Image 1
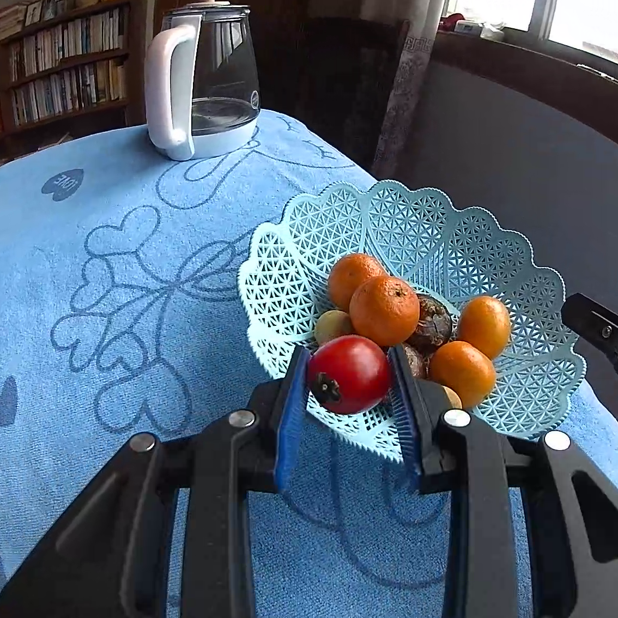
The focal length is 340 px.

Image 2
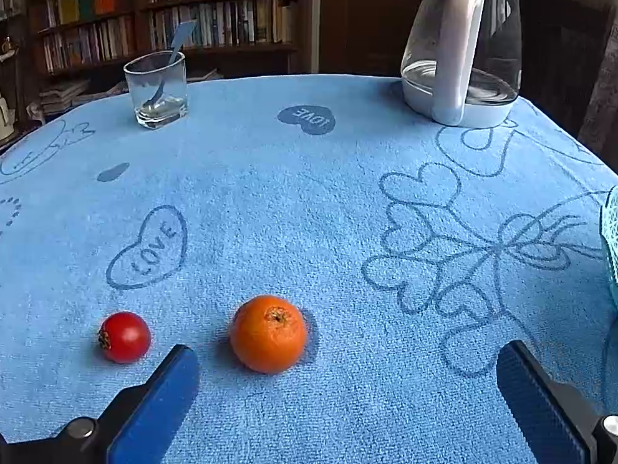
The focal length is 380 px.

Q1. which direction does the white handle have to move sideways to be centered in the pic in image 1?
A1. right

